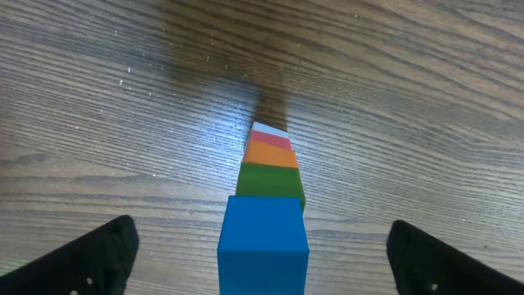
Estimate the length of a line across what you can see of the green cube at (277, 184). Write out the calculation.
Actual span ≈ 2.7 cm
Endpoints: (239, 175), (302, 190)
Span in the image = √((302 − 239)² + (190 − 175)²) = 65 px
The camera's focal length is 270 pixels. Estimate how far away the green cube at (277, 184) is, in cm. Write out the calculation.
Distance = focal length × actual span / span in the image = 270 × 2.7 / 65 = 11.2 cm
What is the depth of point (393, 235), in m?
0.093
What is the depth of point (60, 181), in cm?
21.4
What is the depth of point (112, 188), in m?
0.217
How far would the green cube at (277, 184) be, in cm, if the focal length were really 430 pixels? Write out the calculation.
Distance = focal length × actual span / span in the image = 430 × 2.7 / 65 = 17.9 cm
